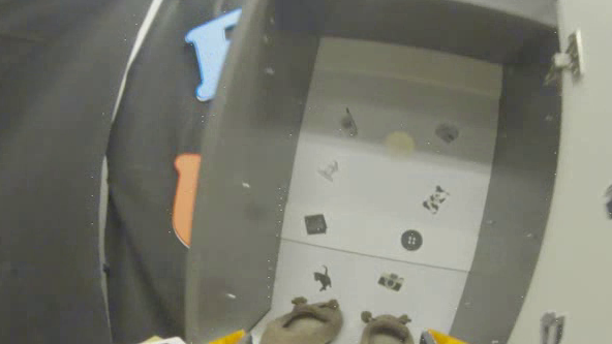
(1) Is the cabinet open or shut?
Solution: Open
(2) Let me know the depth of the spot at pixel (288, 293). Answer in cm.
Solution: The spot at pixel (288, 293) appears at a camera distance of 60.1 centimetres.
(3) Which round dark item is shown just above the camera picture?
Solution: Button
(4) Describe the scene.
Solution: A grey cabinet stands open, with a pale interior that has small dark pictures on it, including a button and a camera. A pair of brownish-grey shoes or slippers sits at the near end, close to yellow-tipped gripper fingers. To the left are dark fabric and parts of a blue shape and an orange shape.
